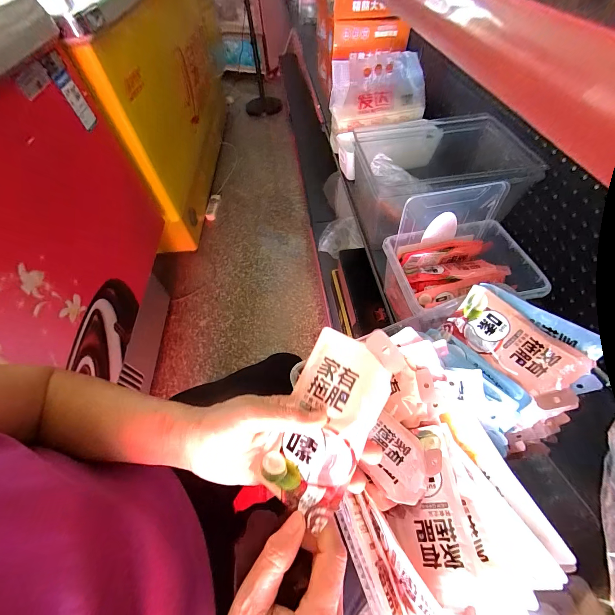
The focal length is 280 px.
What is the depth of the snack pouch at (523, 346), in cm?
33.8
